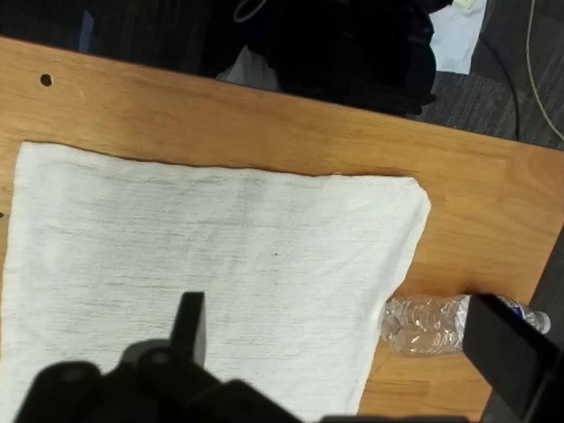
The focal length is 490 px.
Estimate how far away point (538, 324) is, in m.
0.55
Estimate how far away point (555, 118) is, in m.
1.61
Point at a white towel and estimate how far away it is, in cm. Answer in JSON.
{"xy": [135, 231], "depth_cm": 44.7}
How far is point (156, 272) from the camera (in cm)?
46.6
